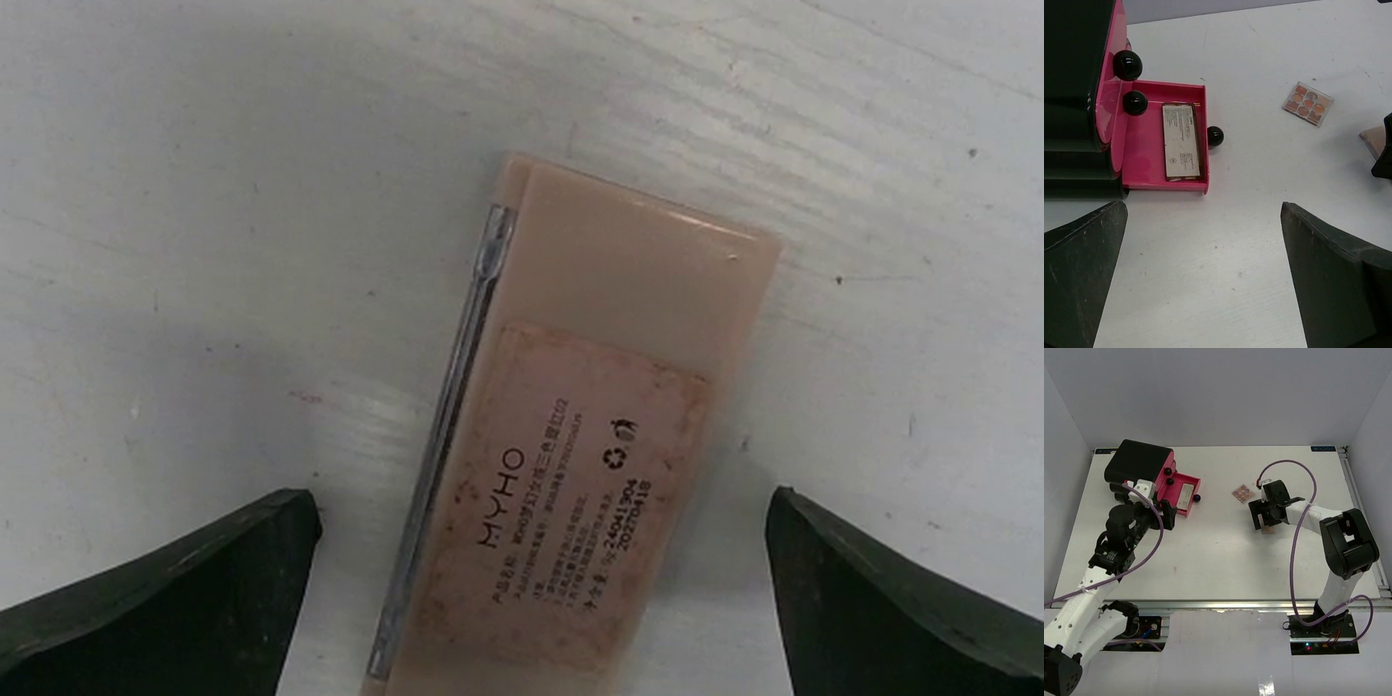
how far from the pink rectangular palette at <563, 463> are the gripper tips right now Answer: 0.015 m
